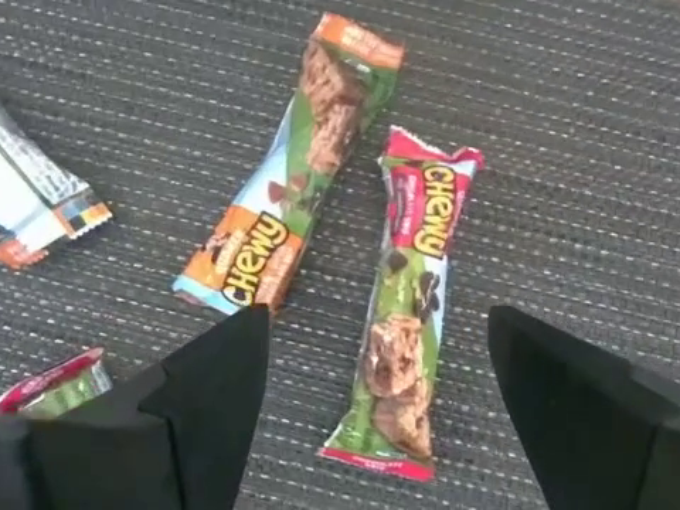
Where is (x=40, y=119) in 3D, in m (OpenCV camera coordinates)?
(-0.119, -0.054, 0.180)

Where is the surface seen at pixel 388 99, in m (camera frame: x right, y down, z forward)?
(0.020, -0.062, 0.183)

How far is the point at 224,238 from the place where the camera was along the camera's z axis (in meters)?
0.159

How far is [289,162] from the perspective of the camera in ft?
0.531

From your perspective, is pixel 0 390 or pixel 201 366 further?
pixel 0 390

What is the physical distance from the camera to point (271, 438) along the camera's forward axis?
16.6 cm

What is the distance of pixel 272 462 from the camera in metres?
0.165

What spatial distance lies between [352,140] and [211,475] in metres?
0.129

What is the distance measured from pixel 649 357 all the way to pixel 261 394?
15.6cm

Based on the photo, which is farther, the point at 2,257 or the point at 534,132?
the point at 534,132

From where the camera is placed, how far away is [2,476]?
0.033m

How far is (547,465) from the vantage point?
0.081 metres

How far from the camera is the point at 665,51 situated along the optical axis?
0.621ft

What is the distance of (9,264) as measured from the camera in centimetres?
16.5

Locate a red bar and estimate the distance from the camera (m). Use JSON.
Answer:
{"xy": [404, 319], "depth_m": 0.149}

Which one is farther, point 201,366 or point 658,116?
point 658,116

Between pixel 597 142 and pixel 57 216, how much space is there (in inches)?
8.23

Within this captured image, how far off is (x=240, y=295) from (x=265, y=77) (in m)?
0.092
